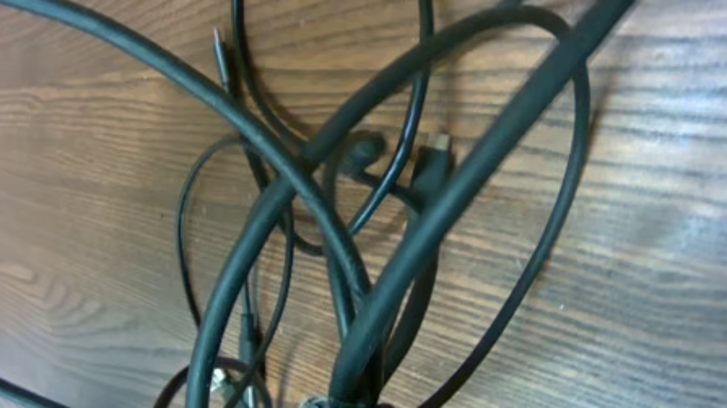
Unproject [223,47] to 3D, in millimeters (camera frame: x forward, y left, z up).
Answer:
(269, 70, 78)

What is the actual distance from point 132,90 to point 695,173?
1.014 ft

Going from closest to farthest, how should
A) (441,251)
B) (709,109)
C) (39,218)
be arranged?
(709,109) → (441,251) → (39,218)

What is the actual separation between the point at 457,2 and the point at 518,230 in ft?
0.271

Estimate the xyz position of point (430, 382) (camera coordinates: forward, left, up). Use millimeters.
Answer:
(208, -27, -72)

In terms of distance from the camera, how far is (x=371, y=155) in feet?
0.688

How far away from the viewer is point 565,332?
17.2 cm

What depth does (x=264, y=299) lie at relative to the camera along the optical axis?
0.269 metres

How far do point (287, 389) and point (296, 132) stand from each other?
0.129 metres

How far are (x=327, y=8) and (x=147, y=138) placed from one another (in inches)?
6.35

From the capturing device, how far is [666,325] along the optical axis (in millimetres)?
153

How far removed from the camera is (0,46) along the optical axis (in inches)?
18.57

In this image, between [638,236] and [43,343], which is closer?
[638,236]

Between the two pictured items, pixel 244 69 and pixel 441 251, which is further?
pixel 244 69

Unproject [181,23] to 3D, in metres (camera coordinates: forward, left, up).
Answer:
(0.296, 0.100, 0.099)

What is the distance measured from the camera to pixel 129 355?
370mm

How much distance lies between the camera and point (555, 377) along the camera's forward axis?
0.575 feet

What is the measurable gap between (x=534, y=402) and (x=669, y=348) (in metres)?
0.049

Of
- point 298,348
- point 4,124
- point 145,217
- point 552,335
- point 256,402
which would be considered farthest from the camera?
point 4,124

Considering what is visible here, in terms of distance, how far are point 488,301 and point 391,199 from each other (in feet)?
0.184

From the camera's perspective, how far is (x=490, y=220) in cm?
18.7

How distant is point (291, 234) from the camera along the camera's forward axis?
0.250m

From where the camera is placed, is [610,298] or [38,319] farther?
[38,319]
